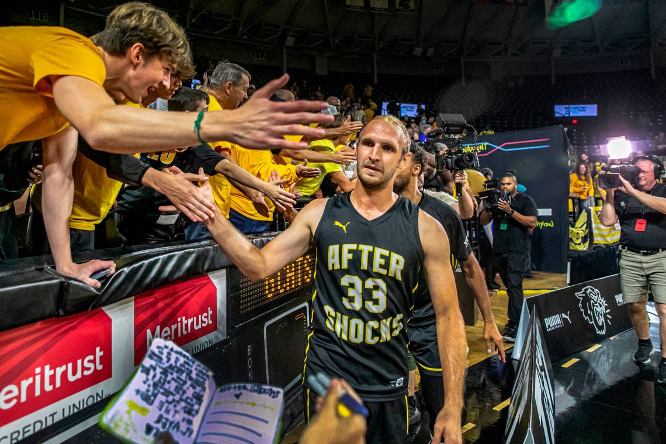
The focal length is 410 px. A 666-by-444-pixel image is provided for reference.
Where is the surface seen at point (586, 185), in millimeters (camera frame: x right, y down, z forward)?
(7351, -1060, 11969)

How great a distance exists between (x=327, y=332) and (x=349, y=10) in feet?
52.1

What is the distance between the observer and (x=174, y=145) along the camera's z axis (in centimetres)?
118

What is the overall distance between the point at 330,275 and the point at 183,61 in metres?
1.12

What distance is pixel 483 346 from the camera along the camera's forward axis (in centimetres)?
486

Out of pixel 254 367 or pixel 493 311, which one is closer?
pixel 254 367

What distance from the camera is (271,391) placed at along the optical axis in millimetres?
1222

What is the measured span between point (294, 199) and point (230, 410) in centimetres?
141

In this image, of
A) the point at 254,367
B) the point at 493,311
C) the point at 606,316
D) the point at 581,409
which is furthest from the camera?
the point at 493,311

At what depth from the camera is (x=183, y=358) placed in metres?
1.22

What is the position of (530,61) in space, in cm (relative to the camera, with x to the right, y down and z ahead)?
(955, -777, 1997)

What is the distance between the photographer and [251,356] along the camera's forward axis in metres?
2.65

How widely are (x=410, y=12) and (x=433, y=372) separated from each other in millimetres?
15548

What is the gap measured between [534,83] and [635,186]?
18.2m

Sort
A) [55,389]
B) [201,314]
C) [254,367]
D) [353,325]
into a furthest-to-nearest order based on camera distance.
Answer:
1. [254,367]
2. [201,314]
3. [353,325]
4. [55,389]

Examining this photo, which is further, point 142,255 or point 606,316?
point 606,316

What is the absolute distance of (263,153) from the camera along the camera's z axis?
3.62m

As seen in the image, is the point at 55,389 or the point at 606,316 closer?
the point at 55,389

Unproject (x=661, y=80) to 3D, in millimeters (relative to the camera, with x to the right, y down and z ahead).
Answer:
(15329, -6581, 19234)

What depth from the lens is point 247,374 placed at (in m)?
2.57

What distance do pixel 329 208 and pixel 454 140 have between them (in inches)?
111

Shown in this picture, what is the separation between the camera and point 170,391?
1136 mm

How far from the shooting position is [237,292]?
8.45 feet
